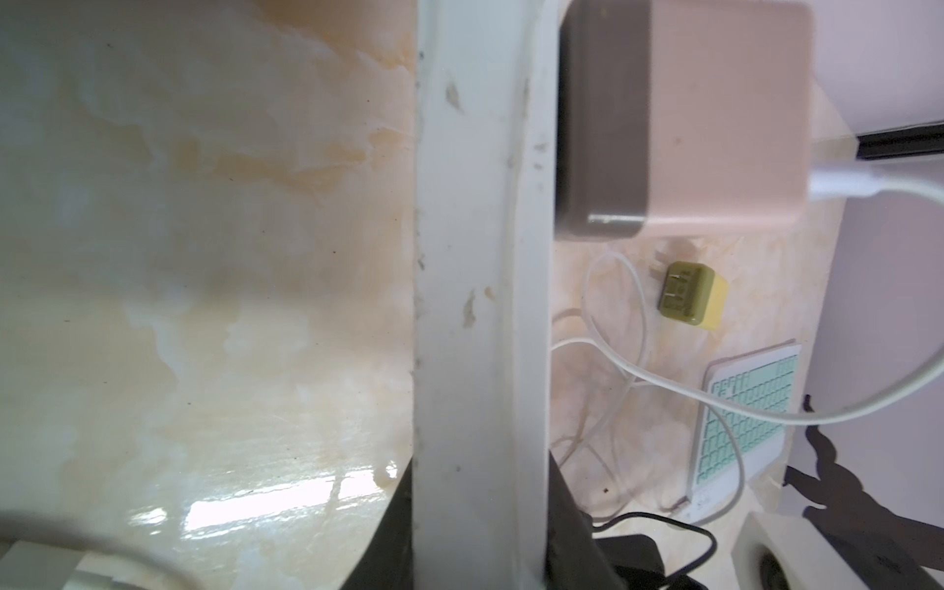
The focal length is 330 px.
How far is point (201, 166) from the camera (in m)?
0.105
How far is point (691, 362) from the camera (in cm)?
29.7
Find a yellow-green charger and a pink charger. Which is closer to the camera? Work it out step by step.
Yellow-green charger: pixel (690, 294), depth ≈ 23.8 cm
Pink charger: pixel (716, 112), depth ≈ 6.0 cm
Depths: 6.0 < 23.8
Closer: pink charger
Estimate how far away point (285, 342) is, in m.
0.124
